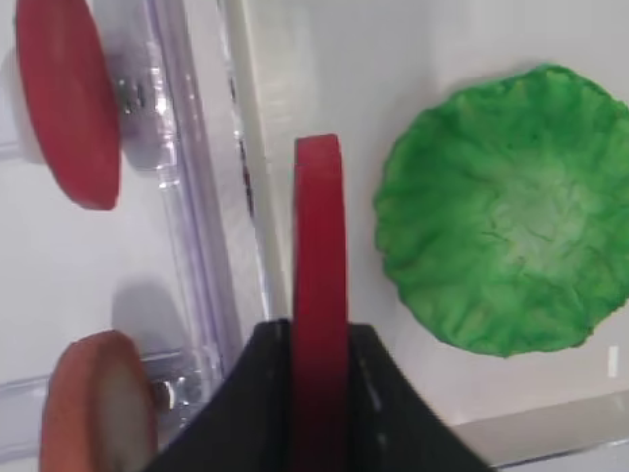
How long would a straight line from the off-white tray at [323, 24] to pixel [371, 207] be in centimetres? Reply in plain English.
The off-white tray at [323, 24] and pixel [371, 207] sit about 7.8 cm from each other.
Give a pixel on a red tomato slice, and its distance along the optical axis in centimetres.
[317, 242], 10.3 cm
